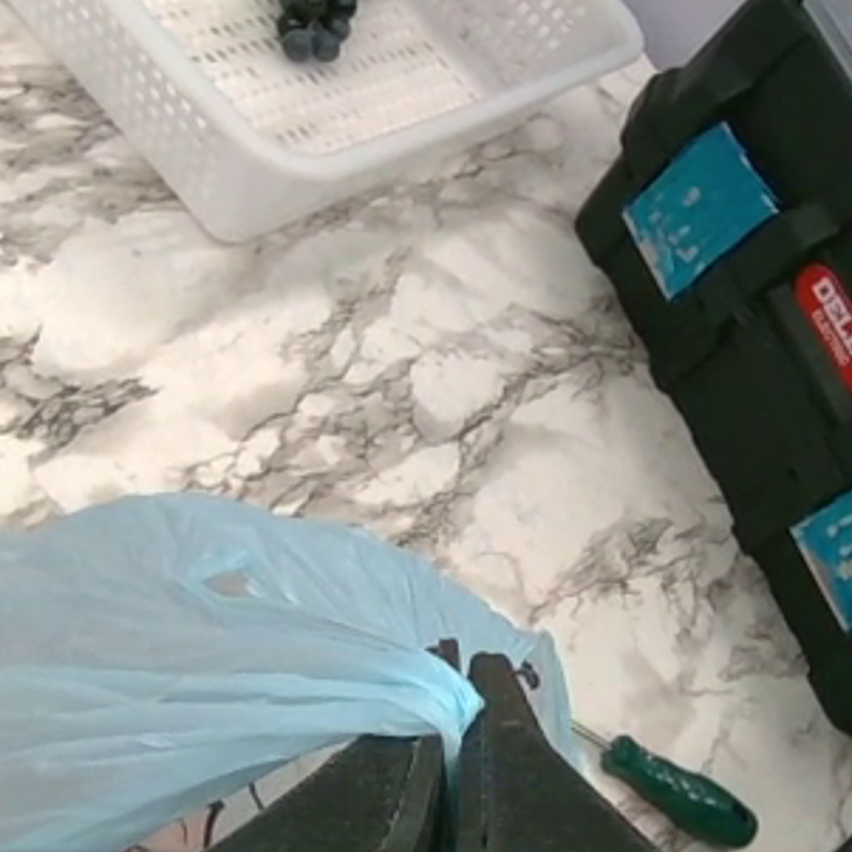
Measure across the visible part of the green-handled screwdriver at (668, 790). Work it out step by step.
Real span ≈ 8.8 cm
Edges: (600, 755), (754, 834)
Span in the image = √((754 − 600)² + (834 − 755)²) = 173 px
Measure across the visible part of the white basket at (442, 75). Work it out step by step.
Real span ≈ 35.5 cm
Edges: (46, 43), (641, 43)
Span in the image = 641 − 46 = 595 px
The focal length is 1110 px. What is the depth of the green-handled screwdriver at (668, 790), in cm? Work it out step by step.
Depth = focal length × real span / span in the image = 1110 × 8.8 / 173 = 56.5 cm
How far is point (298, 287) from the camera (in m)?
0.602
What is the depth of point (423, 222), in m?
0.678
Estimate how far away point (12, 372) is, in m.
0.492
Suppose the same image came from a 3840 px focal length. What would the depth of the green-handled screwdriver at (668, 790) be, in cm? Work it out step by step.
Depth = focal length × real span / span in the image = 3840 × 8.8 / 173 = 195.3 cm
